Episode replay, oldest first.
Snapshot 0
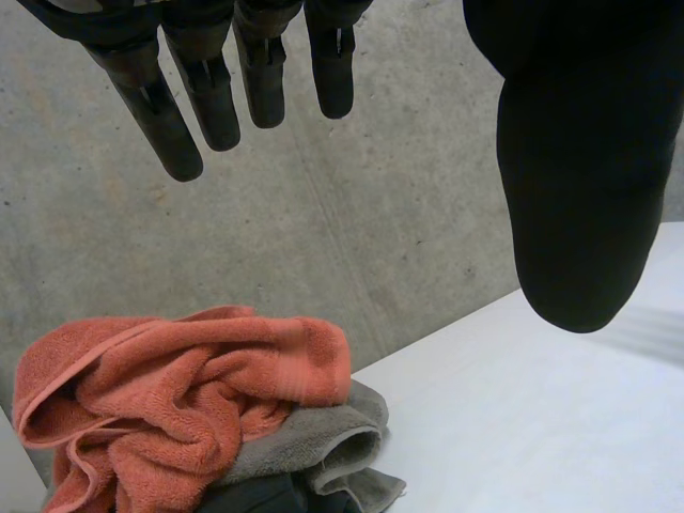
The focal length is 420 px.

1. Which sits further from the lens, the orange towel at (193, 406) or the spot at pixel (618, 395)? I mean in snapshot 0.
It's the spot at pixel (618, 395).
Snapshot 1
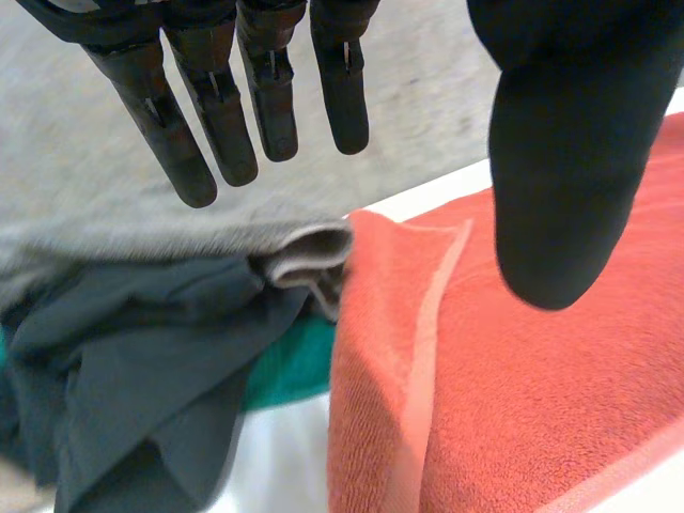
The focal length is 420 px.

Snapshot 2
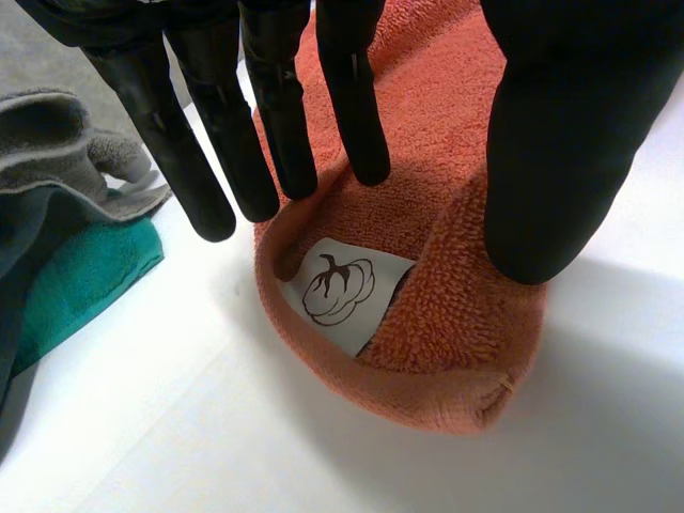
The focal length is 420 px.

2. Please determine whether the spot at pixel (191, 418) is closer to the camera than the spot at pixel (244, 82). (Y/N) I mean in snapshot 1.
Y.
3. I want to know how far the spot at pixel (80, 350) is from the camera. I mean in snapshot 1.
About 291 mm.
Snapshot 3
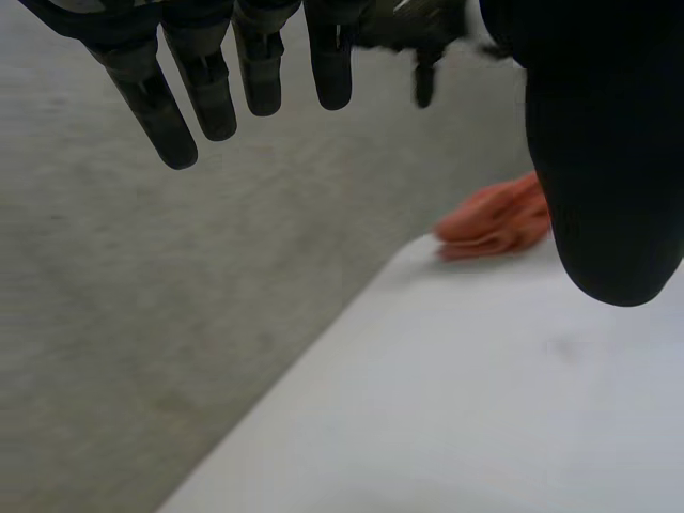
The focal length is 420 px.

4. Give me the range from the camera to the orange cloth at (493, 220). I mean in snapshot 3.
Somewhere near 604 mm.
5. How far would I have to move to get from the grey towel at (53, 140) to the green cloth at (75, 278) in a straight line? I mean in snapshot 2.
It's about 82 mm.
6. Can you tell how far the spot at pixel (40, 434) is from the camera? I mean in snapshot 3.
That's 548 mm.
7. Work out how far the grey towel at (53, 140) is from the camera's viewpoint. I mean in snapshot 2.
Somewhere near 244 mm.
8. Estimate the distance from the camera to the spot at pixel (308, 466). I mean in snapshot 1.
Somewhere near 240 mm.
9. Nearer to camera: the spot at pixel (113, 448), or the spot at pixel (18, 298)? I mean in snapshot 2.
Looks like the spot at pixel (113, 448).
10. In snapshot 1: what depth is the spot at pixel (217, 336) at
Depth: 282 mm.
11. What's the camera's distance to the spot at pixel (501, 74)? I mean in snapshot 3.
Maybe 1447 mm.
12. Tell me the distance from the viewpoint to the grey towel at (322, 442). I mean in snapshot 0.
It's roughly 341 mm from the lens.
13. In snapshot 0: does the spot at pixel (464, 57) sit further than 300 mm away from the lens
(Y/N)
Y.
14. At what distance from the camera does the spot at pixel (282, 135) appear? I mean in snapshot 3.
Close to 869 mm.
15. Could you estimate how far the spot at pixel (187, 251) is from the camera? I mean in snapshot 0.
Looks like 671 mm.
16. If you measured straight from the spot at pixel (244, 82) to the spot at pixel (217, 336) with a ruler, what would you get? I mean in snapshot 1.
The distance is about 456 mm.
